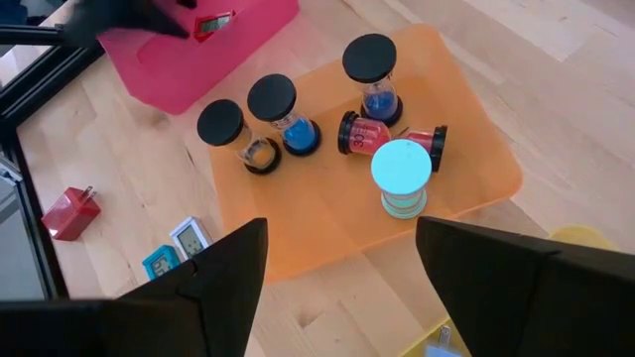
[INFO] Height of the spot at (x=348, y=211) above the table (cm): 0
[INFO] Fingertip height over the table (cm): 23
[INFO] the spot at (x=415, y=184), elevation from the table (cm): 10
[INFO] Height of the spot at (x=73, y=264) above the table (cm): 0
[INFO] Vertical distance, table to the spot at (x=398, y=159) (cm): 10
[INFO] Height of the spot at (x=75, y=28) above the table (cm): 19
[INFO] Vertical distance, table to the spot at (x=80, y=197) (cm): 2
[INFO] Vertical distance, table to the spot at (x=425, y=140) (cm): 4
